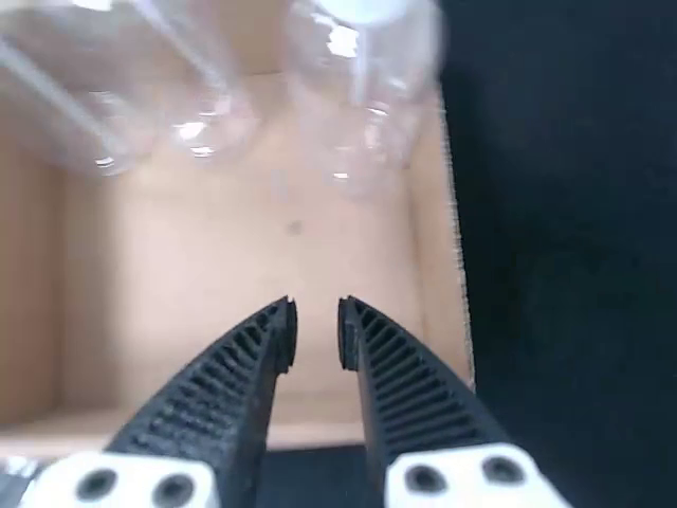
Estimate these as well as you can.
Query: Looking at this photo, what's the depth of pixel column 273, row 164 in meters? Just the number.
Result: 0.201
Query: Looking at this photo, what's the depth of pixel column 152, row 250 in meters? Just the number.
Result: 0.199
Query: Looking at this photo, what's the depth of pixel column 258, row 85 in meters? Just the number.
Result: 0.209
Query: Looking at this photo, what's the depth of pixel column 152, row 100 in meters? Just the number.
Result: 0.208
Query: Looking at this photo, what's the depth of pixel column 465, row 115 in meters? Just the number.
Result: 0.210
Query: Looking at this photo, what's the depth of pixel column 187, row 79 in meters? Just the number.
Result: 0.208
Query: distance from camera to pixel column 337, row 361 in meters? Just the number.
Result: 0.192
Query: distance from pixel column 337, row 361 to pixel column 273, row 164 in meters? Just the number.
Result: 0.085
